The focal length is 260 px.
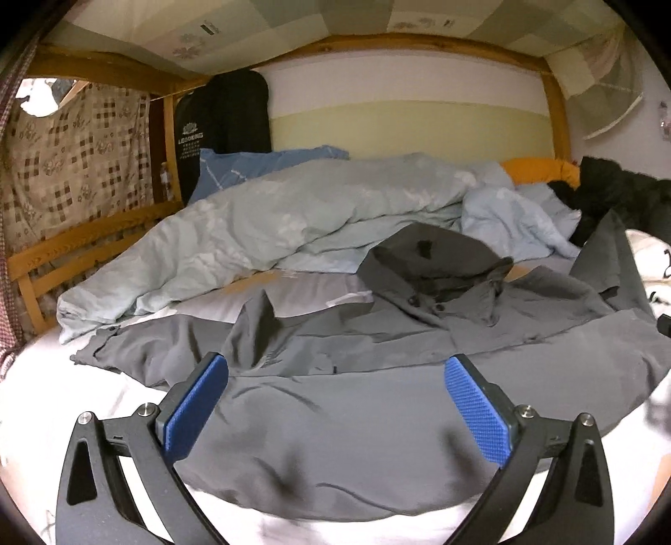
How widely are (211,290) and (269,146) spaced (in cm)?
77.6

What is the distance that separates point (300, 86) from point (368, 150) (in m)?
0.434

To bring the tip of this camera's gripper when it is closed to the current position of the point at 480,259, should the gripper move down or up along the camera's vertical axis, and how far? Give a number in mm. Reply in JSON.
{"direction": "up", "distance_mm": 75}

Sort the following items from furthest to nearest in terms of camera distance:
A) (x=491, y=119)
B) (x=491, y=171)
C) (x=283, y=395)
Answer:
1. (x=491, y=119)
2. (x=491, y=171)
3. (x=283, y=395)

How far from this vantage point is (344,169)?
75.7 cm

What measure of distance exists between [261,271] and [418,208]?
468mm

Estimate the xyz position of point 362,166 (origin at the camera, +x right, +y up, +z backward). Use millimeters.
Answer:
(94, 372, -788)

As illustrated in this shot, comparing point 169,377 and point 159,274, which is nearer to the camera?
point 169,377

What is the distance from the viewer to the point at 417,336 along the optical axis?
313mm

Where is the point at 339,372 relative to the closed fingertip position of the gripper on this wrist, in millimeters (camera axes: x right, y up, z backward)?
(6, -64, -131)

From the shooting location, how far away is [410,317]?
35.3 centimetres

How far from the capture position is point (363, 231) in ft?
2.134

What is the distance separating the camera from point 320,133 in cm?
98.3

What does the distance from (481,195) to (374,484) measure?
73.8cm

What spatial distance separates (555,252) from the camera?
19.89 inches

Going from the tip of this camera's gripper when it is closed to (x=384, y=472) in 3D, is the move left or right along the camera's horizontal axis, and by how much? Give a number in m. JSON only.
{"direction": "right", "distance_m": 0.035}

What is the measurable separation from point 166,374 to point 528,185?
1143 millimetres

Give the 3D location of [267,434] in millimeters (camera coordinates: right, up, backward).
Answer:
(-53, -124, -174)

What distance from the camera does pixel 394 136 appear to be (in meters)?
0.952

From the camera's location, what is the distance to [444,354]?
10.58 inches

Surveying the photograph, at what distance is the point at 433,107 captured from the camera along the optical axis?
34.72 inches

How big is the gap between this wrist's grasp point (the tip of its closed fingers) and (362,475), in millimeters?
102

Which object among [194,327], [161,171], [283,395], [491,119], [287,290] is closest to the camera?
[283,395]

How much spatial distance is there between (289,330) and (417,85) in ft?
3.736

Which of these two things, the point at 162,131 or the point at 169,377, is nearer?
the point at 169,377

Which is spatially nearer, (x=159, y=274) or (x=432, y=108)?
(x=159, y=274)

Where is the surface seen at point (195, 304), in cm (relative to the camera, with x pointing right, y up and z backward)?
(-29.5, -5.2, -49.3)
